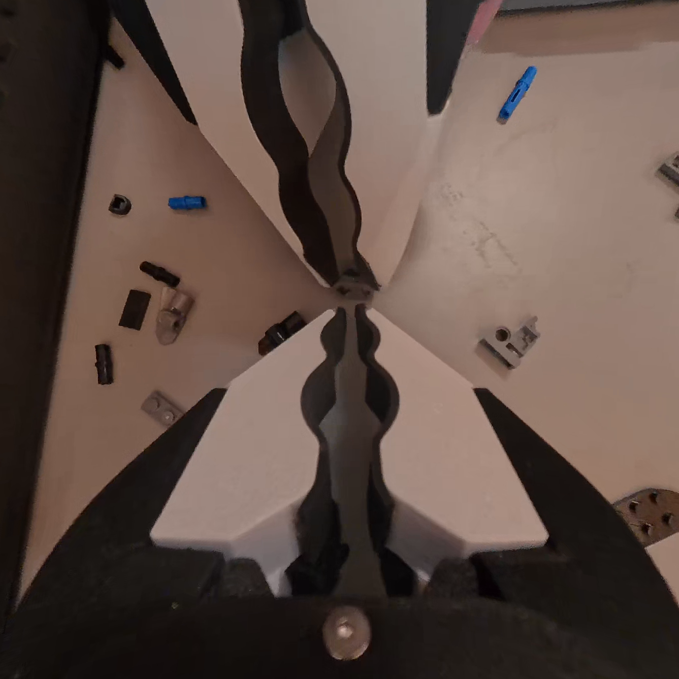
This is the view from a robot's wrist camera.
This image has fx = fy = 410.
When the spot at (x=117, y=114) and the spot at (x=546, y=488) are compared by camera distance, the farther is the spot at (x=117, y=114).
The distance from the camera to the spot at (x=273, y=304) is 17.0 cm.
From the viewpoint of this photo, the spot at (x=398, y=676) is 4.5 cm away.
From the lens, the spot at (x=619, y=204) is about 16.5 cm away.
The front-to-back separation from the spot at (x=111, y=512) back to the spot at (x=648, y=292) is 9.0 cm.
